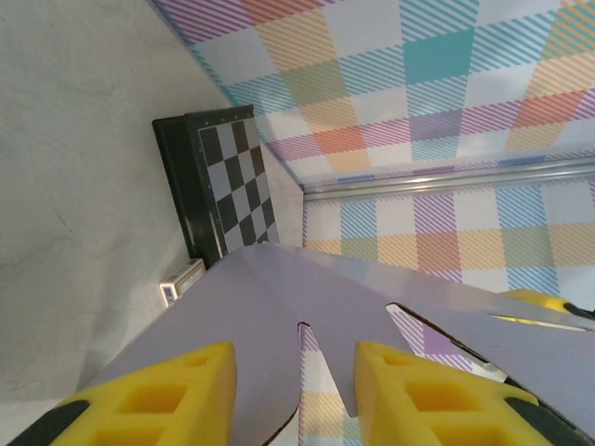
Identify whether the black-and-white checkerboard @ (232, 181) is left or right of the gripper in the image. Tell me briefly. Left.
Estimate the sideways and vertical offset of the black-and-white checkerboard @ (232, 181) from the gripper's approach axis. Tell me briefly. Move the gripper 7.3 centimetres left and 7.8 centimetres down.
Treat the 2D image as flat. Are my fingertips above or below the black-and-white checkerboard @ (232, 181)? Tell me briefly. In the 2D image, the fingertips are below the black-and-white checkerboard @ (232, 181).
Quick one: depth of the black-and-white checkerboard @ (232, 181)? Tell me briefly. The camera is 45.0 centimetres from the black-and-white checkerboard @ (232, 181).
